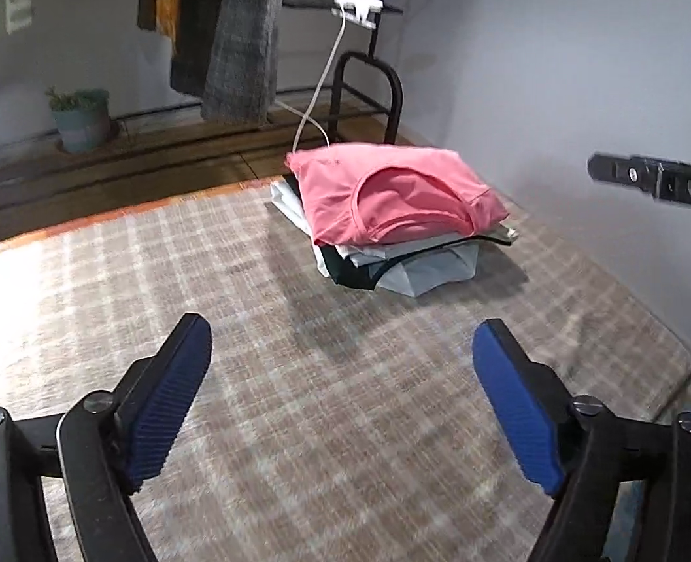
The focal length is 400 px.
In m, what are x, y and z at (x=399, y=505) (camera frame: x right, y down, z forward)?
(0.048, 0.205, 0.326)

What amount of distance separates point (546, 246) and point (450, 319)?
0.866 ft

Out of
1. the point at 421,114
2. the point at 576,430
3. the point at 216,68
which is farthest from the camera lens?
the point at 421,114

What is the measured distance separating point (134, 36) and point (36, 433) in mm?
1414

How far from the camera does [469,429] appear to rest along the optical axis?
15.28 inches

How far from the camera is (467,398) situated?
41.4 centimetres

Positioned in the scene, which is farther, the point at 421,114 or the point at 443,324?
the point at 421,114

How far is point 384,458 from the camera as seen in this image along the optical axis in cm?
35.8

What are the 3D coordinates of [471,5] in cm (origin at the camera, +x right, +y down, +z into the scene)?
(44.6, -92.6, 111.4)

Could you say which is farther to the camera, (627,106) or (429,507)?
(627,106)

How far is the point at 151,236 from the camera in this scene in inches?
20.14

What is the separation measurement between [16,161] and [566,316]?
3.988ft

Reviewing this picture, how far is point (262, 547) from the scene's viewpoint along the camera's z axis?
0.912 feet

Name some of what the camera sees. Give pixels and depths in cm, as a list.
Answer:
- plaid bed cover [219, 273]: 48.9 cm

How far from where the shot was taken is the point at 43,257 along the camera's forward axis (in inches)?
17.51

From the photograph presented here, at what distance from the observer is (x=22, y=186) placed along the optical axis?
72.5cm

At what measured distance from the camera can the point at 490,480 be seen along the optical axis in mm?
348

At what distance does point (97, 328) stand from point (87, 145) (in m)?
0.638
